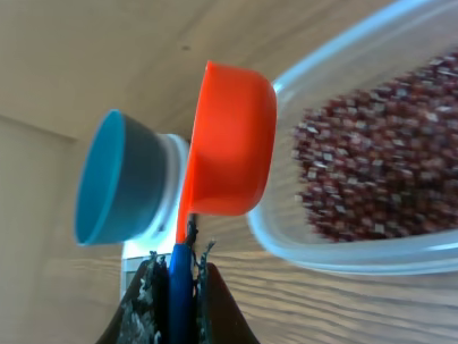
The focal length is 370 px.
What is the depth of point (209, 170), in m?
0.128
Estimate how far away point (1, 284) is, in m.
1.072
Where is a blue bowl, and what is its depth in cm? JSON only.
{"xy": [124, 169], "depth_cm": 37.9}
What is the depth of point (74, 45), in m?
0.720
